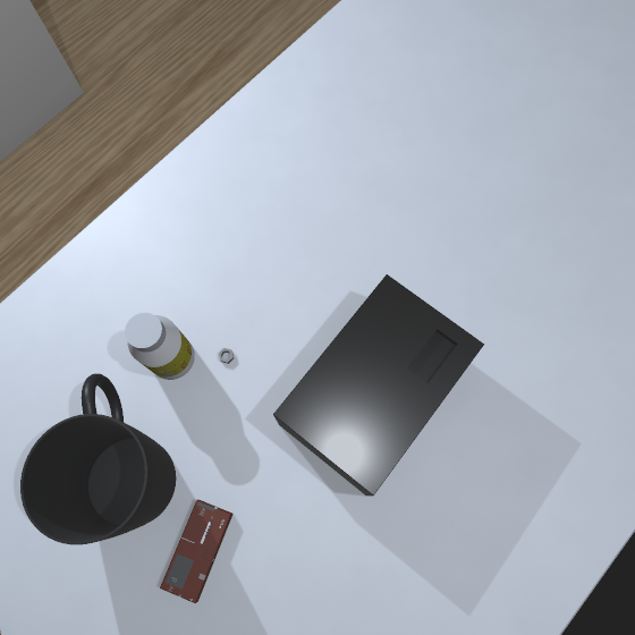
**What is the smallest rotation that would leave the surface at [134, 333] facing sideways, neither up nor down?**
about 90°

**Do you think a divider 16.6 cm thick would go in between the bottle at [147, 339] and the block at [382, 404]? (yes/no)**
no

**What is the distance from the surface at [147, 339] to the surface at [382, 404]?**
about 19.6 cm

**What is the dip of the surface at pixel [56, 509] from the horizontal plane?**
about 87°

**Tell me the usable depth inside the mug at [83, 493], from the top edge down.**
about 10.9 cm

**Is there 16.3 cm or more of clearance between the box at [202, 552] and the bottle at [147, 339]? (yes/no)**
no

